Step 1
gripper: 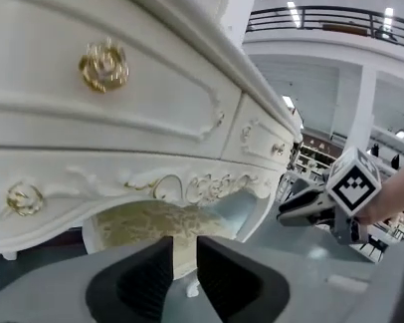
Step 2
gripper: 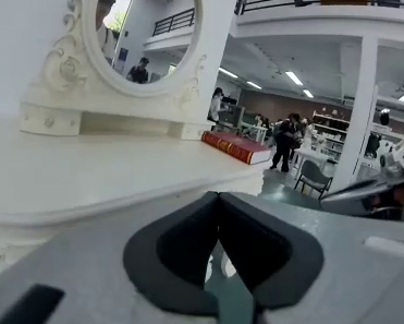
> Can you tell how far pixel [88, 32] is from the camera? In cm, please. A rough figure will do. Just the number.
37
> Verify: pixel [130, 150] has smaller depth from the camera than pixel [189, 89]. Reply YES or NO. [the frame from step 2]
YES
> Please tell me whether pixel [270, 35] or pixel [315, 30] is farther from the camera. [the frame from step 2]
pixel [270, 35]
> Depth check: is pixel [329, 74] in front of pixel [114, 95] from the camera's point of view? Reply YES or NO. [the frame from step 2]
NO
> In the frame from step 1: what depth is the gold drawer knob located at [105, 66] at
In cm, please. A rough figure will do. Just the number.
8
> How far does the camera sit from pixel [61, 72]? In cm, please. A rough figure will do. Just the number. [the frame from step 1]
6
